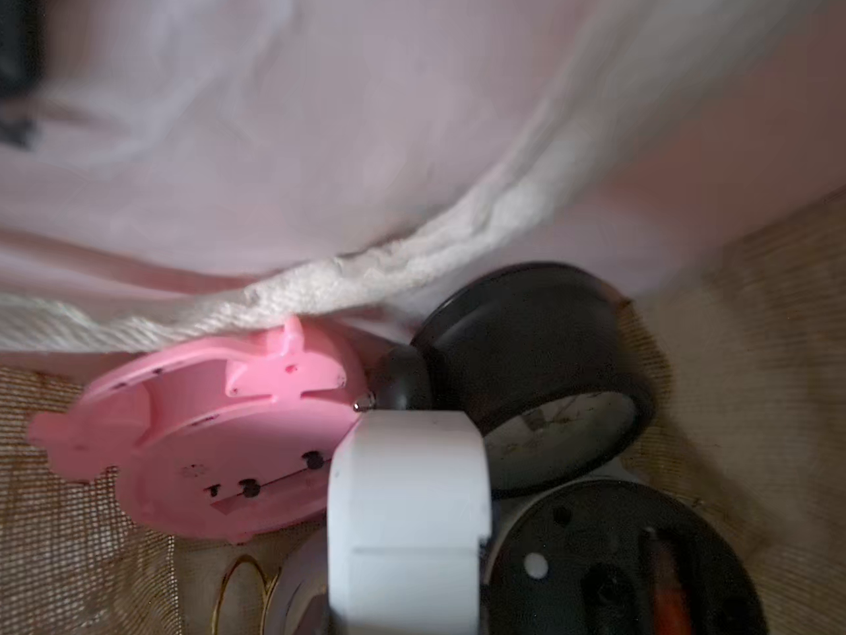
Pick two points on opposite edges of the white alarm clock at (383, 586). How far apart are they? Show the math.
True size: about 2.6 cm
Edges: (328, 586), (478, 588)
Size in pixels = sqrt((478 - 328)^2 + (588 - 586)^2) = 150 px
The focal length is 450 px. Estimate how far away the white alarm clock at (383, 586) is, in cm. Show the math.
Depth = focal length * true size / size in pixels = 450 * 2.6 / 150 = 7.8 cm
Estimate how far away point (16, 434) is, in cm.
15.1
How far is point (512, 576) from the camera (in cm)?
14.2
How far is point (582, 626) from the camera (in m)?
0.137
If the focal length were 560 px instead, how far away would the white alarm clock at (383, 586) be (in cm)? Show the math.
Depth = focal length * true size / size in pixels = 560 * 2.6 / 150 = 9.7 cm
